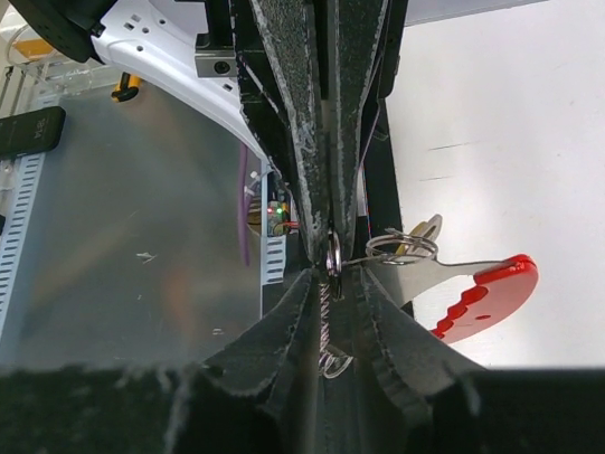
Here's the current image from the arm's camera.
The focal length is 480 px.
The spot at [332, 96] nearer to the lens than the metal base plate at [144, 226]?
Yes
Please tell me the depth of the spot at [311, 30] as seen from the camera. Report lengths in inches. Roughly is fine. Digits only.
5
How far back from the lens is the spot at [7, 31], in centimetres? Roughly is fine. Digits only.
112
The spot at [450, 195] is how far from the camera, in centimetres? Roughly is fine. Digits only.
54
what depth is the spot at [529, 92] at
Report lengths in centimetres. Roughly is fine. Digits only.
57
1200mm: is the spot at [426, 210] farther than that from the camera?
No
